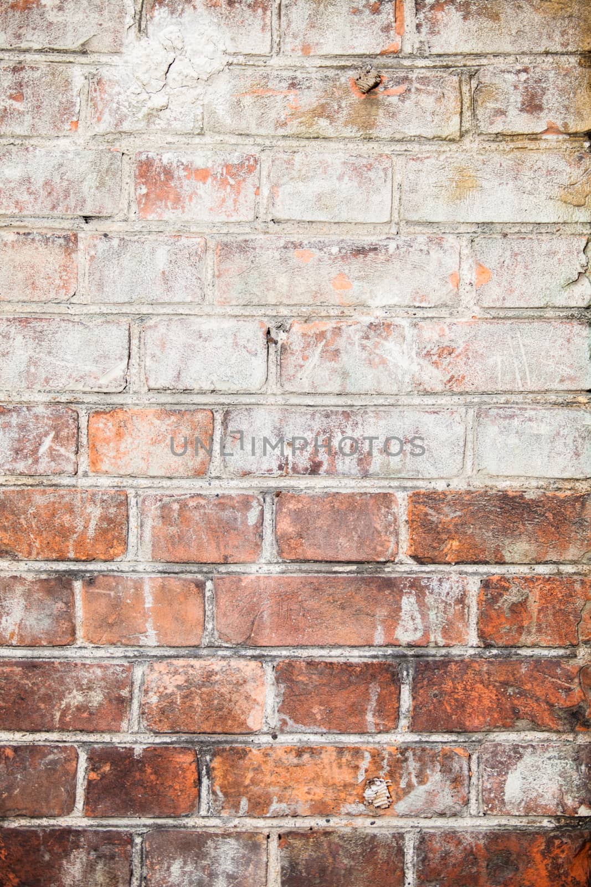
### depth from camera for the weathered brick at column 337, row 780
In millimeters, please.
About 877mm from the camera.

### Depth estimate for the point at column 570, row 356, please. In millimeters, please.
Approximately 884mm.

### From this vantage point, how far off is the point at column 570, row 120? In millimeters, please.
882mm, roughly.

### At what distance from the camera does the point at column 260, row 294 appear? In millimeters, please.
Roughly 882mm from the viewpoint.

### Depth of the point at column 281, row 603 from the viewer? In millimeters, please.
Close to 878mm.

